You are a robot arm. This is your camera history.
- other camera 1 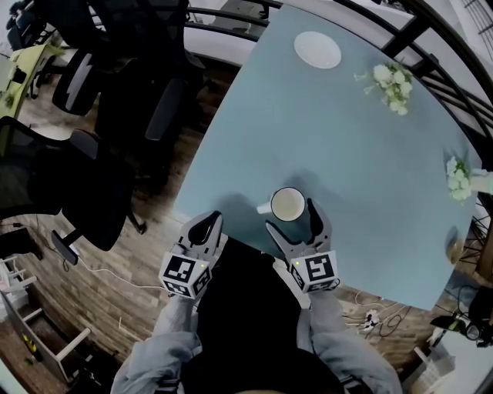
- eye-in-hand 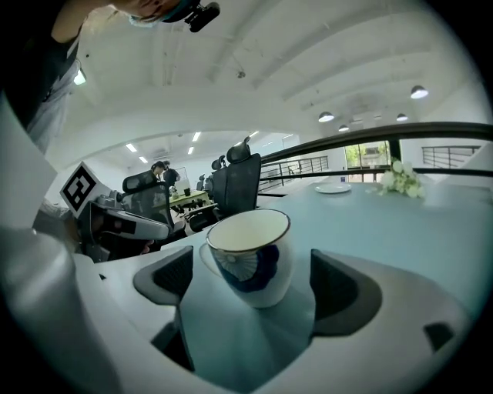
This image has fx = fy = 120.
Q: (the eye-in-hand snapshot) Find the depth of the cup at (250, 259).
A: 0.07 metres
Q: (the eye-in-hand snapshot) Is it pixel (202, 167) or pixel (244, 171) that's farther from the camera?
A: pixel (202, 167)
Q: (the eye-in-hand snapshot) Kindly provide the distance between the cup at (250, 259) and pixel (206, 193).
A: 1.75 metres
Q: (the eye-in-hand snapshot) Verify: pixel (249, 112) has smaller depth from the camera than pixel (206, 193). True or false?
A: false
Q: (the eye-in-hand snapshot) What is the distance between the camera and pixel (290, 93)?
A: 3.29 metres
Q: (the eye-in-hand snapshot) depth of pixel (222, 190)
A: 1.35 metres
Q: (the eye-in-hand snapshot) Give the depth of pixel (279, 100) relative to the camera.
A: 3.59 metres
